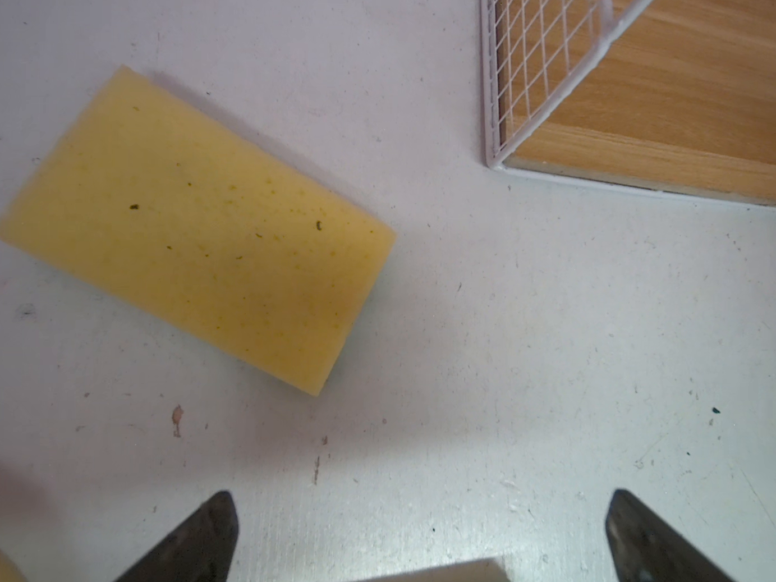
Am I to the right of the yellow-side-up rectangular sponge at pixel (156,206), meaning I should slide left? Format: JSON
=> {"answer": true}
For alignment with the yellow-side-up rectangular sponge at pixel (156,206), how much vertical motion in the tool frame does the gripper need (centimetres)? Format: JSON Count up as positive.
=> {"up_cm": 6}
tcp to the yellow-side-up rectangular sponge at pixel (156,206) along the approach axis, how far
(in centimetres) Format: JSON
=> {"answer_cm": 7}
